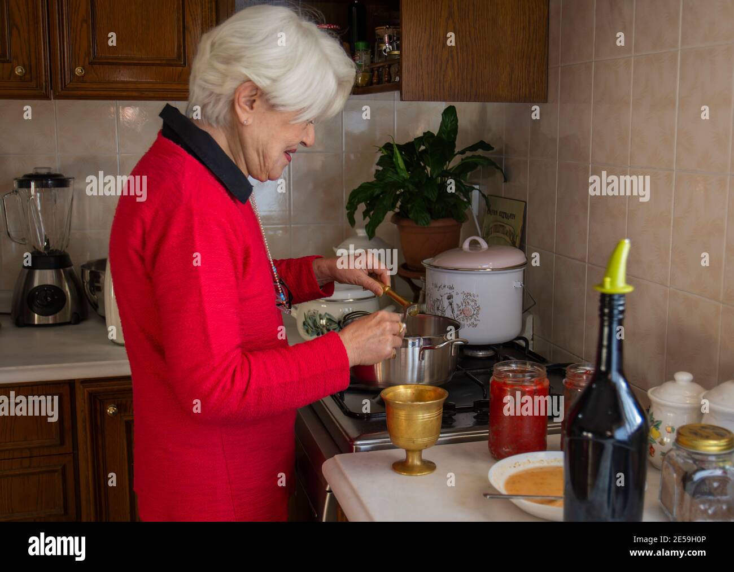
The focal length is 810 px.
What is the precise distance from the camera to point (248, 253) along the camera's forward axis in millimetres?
1260

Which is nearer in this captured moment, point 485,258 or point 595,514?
point 595,514

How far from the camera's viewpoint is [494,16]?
1.88m

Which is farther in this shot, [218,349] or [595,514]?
[218,349]

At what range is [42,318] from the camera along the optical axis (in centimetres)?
224

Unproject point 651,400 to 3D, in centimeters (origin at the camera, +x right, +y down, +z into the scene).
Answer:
(45, 18, 128)

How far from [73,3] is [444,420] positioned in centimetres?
144

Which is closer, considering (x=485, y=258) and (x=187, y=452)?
(x=187, y=452)

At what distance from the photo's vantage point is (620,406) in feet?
2.86

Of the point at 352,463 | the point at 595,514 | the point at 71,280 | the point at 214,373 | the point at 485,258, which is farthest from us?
the point at 71,280

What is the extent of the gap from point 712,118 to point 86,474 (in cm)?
161

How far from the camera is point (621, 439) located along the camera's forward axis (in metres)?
0.87

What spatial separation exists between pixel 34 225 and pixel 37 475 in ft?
2.35

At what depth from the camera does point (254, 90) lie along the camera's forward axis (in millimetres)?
1229

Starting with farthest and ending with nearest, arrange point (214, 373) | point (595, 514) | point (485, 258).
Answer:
point (485, 258) → point (214, 373) → point (595, 514)

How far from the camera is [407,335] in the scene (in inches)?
70.7

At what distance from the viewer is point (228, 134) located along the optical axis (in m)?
1.29

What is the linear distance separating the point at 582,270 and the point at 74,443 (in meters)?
1.29

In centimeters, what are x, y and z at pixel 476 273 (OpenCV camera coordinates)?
(25, -3, 188)

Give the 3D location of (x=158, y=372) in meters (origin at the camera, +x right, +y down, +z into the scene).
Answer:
(-0.33, 0.14, 1.28)

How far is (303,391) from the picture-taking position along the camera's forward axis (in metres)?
1.20

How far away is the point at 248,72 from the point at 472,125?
53.3 inches

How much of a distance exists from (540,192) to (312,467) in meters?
0.91
